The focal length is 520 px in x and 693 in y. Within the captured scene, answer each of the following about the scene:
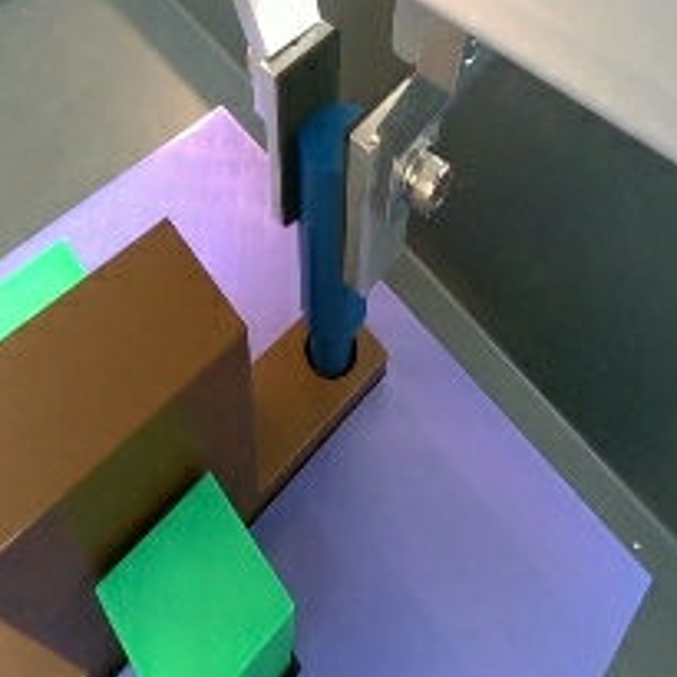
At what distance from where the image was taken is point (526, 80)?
0.743 ft

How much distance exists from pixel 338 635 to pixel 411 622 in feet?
0.075

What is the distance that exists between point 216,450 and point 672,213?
0.613 feet

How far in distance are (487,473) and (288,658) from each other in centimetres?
8.3

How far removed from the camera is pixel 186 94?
0.330m

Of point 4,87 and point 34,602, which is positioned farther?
point 4,87

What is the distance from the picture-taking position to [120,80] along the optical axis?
33.0 cm

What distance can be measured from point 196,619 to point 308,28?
4.31 inches

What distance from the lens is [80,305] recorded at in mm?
102

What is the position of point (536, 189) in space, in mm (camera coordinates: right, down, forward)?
(89, -50, 237)

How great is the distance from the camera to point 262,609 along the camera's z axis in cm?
10.6

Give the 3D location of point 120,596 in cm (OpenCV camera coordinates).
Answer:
(-4.5, 4.0, 10.4)

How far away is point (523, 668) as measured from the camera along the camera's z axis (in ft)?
0.519

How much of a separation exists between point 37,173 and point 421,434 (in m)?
0.251

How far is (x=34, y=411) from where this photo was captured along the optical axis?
0.300 feet

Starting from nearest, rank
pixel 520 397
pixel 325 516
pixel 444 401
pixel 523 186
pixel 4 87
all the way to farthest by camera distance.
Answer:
pixel 325 516 < pixel 444 401 < pixel 523 186 < pixel 520 397 < pixel 4 87

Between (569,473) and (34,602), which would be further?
(569,473)

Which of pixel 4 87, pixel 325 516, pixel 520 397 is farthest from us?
pixel 4 87

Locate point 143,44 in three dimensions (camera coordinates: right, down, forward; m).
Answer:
(-0.135, -0.153, 0.348)

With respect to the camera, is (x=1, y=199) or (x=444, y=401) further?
(x=1, y=199)

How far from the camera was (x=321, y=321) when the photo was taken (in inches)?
6.63

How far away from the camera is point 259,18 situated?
121 millimetres

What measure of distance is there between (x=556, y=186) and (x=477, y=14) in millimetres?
176
